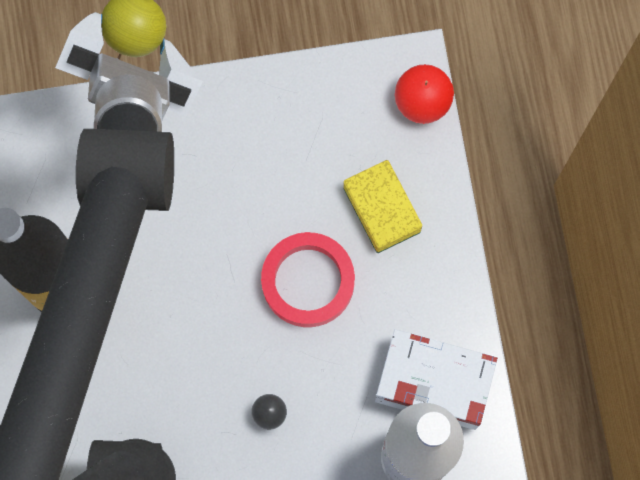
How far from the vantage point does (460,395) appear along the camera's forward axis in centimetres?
152.6

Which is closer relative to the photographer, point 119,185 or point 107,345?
point 119,185

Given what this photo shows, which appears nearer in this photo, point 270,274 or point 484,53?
point 270,274

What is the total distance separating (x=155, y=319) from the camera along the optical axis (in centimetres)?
161.1

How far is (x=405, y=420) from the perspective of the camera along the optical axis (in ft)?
4.499

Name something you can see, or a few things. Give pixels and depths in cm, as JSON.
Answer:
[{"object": "ball", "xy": [269, 411], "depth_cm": 154.5}, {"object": "bottle", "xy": [422, 443], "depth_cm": 130.0}]

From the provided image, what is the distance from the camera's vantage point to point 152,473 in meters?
1.437

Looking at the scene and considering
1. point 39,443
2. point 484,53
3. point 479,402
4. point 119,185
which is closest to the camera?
point 39,443

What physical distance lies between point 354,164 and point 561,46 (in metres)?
1.088

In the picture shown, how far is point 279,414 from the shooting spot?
1.549 m

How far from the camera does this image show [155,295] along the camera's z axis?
1.618m

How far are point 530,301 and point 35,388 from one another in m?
1.645

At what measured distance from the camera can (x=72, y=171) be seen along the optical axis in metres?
1.654

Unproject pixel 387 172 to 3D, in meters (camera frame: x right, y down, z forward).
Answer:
(0.078, -0.078, 1.617)

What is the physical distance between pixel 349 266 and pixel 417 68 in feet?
0.797

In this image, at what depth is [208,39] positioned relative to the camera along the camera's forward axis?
2632mm

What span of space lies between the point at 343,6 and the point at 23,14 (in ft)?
1.980

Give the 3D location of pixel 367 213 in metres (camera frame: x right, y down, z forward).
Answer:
(0.054, -0.030, 1.606)
